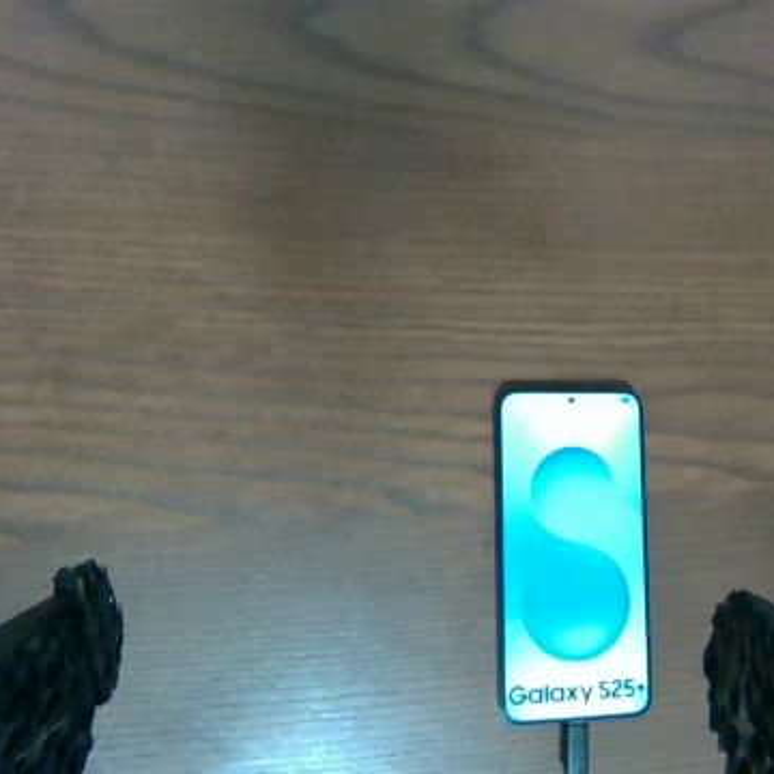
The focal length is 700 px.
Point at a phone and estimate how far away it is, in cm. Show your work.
Pixel: (568, 422)
Endpoints: (565, 384), (576, 719)
Size in pixels = sqrt((576 - 565)**2 + (719 - 384)**2) = 335 px
Physical size ~ 16.1 cm
Depth = focal length * physical size / size in pixels = 700 * 16.1 / 335 = 33.6 cm
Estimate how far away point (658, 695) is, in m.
0.35
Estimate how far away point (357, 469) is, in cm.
33.1
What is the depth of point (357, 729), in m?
0.32
